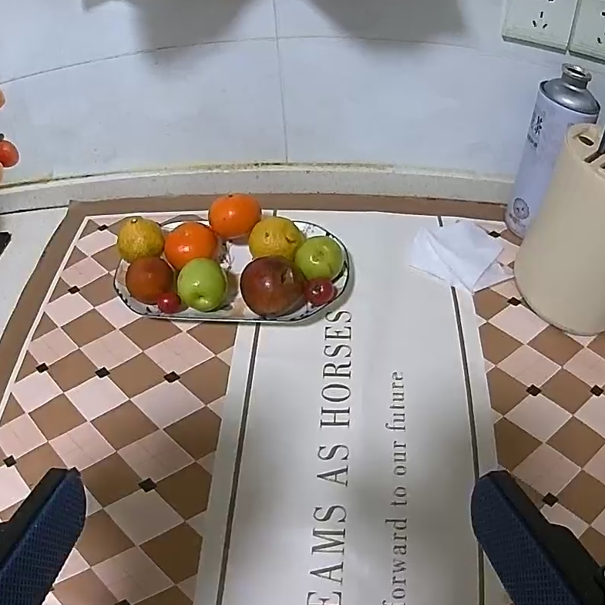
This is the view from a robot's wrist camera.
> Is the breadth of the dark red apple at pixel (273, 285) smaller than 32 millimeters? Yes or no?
no
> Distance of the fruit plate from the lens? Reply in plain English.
535 millimeters, roughly.
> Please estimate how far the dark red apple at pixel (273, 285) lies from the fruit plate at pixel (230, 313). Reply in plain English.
Around 74 millimeters, point to point.
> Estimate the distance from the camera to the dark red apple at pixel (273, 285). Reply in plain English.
Close to 484 millimeters.
